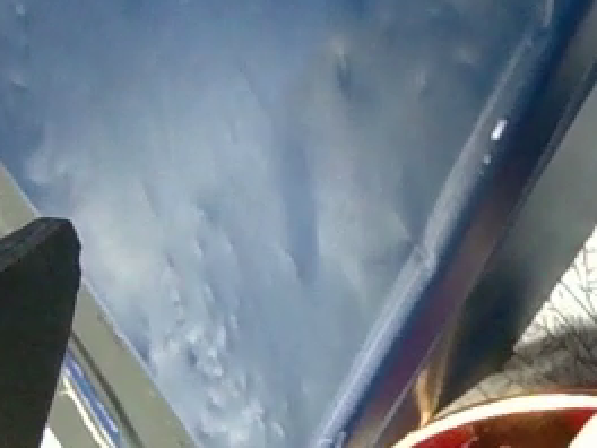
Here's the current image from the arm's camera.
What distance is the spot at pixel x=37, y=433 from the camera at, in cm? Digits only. 13.6
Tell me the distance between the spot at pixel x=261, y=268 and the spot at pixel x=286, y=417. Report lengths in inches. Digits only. 1.2
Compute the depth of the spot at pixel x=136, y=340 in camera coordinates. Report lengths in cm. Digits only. 24.0
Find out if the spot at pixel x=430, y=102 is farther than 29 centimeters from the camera No.
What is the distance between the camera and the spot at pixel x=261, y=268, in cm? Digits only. 19.0
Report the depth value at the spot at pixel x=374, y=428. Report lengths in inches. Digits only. 7.5
